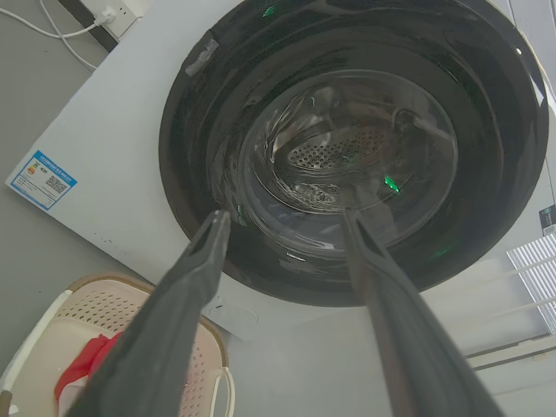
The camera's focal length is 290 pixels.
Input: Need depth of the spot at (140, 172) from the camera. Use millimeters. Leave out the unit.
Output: 433
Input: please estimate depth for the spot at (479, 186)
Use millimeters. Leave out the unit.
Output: 373
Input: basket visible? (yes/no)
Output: yes
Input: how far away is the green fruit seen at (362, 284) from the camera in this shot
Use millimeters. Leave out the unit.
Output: no green fruit visible
